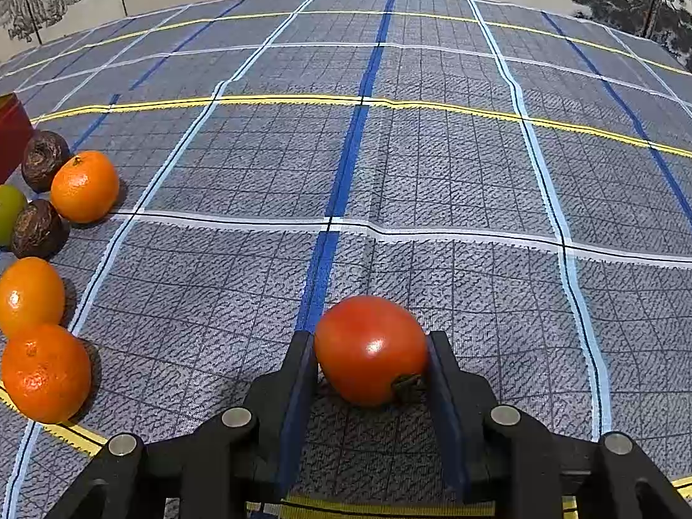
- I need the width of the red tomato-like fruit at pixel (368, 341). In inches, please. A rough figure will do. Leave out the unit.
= 1
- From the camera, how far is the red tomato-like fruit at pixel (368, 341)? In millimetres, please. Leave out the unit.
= 100
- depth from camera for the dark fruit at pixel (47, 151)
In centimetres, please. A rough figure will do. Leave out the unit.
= 18
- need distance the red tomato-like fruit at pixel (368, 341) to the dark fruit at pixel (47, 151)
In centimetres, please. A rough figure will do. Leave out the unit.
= 24
